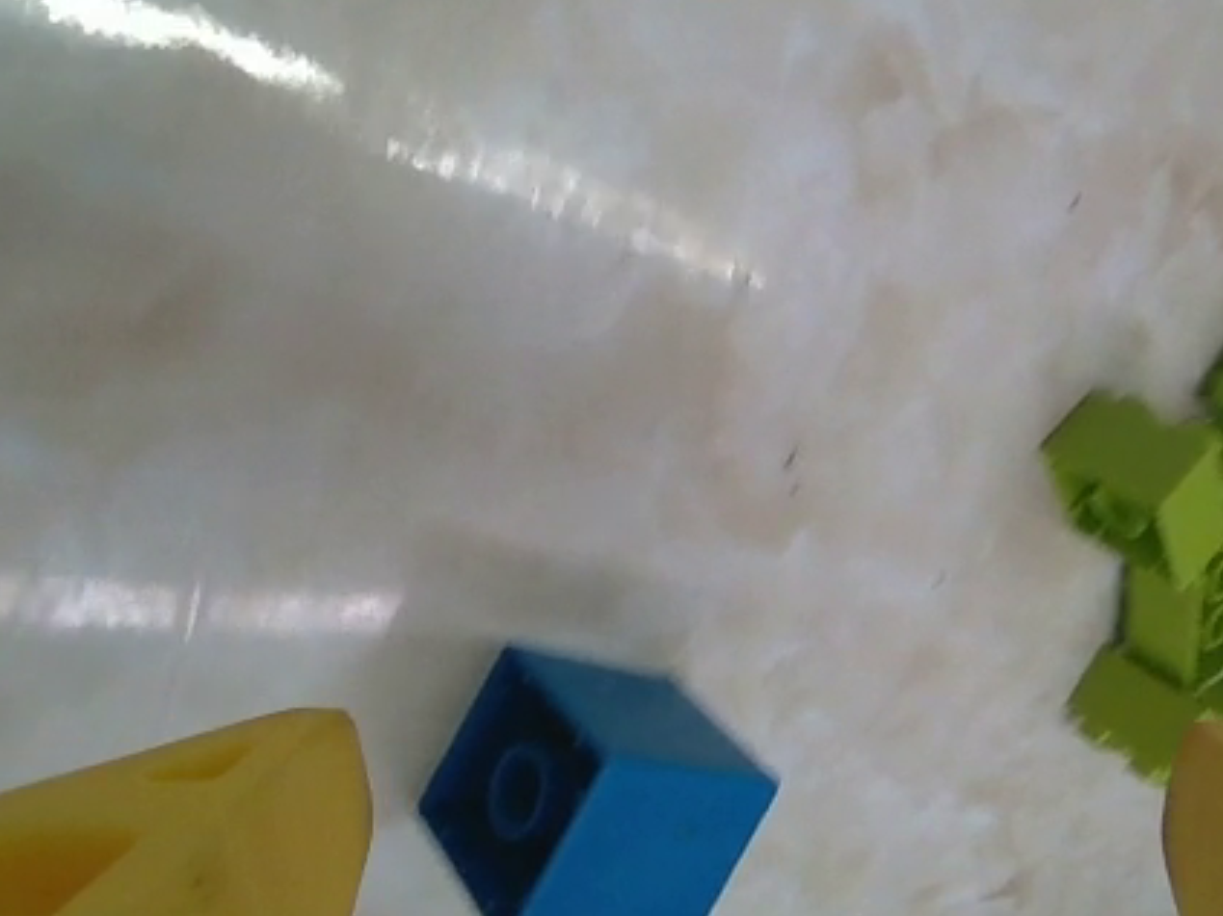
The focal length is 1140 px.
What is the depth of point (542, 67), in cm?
15.0
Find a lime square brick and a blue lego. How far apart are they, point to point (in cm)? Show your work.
Lime square brick: pixel (1140, 481), depth ≈ 23.4 cm
Blue lego: pixel (594, 810), depth ≈ 15.8 cm
Difference across the image ≈ 10.8 cm
Depth difference = 23.4 - 15.8 = 7.6 cm
Straight-line distance = √(difference across the image² + depth difference²) = √(10.8² + 7.6²) = 13.2 cm
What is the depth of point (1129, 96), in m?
0.226
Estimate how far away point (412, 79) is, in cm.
14.0
